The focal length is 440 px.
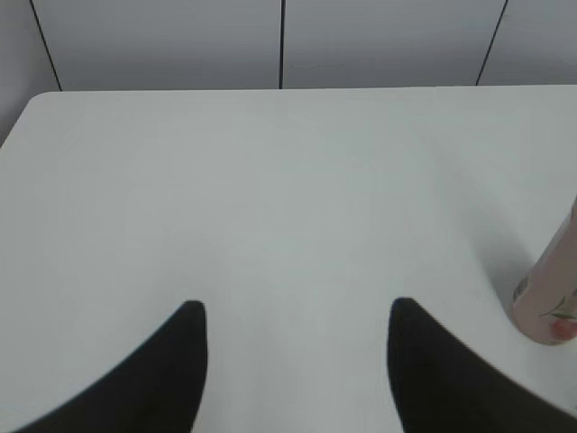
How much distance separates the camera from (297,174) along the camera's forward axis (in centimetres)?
58.4

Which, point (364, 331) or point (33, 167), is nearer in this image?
point (364, 331)

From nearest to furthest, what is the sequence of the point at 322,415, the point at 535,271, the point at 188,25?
the point at 322,415
the point at 535,271
the point at 188,25

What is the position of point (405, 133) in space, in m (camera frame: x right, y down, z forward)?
(0.176, -0.103, 0.668)

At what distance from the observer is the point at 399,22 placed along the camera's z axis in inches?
30.10

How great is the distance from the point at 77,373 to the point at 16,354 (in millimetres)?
60

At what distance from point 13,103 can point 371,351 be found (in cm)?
62.7

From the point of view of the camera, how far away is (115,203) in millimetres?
530

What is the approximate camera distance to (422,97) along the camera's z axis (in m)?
0.747

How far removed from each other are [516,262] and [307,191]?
0.249 meters

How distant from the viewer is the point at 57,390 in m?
0.368

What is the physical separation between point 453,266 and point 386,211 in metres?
0.101

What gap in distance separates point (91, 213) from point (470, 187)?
47.1 cm

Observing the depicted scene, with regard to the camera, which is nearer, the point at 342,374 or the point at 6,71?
the point at 342,374

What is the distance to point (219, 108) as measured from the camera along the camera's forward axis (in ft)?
2.278

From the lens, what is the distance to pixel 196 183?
22.12 inches

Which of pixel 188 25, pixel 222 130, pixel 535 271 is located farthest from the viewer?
pixel 188 25

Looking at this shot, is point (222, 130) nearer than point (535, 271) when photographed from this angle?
No

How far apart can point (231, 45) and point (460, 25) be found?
39.8cm

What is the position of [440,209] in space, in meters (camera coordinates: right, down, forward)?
(0.187, 0.010, 0.546)

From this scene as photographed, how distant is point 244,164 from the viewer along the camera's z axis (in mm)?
595

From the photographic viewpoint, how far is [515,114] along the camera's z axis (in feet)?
2.367

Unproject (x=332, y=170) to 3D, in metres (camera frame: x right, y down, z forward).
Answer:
(0.059, -0.041, 0.594)
